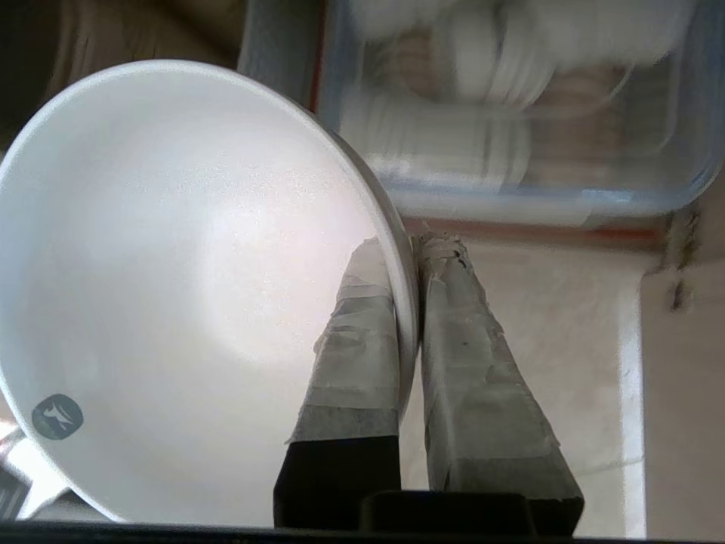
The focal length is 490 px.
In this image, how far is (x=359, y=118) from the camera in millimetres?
404

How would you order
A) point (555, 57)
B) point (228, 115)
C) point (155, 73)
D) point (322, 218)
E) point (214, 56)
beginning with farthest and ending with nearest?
point (214, 56) → point (555, 57) → point (322, 218) → point (228, 115) → point (155, 73)

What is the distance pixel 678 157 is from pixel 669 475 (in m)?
0.33

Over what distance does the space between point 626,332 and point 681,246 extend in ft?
0.67

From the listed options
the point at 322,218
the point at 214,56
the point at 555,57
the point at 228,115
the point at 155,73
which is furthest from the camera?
the point at 214,56

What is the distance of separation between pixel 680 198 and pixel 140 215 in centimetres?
34.3

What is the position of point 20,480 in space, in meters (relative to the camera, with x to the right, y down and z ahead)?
(-0.569, 0.347, 0.800)

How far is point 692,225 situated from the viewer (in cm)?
42.7

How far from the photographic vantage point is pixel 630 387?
60.7cm

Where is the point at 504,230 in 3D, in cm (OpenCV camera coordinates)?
(15.8, -4.7, 54.3)

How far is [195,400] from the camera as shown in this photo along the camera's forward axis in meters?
0.16

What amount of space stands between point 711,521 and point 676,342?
153 millimetres

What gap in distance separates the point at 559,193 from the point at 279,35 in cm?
33.5

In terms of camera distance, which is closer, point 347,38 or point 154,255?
point 154,255

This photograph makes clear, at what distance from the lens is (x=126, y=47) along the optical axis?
0.37 m

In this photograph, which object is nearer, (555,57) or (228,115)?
(228,115)

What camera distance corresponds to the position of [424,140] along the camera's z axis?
39.5 centimetres

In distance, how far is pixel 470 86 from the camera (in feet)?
1.30

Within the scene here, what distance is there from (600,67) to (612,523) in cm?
53.4

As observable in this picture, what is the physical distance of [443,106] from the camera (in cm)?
40.1

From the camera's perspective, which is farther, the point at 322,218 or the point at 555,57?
the point at 555,57

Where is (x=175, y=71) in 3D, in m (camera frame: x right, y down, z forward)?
(-0.041, -0.044, 0.106)

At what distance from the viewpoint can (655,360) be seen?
510 mm
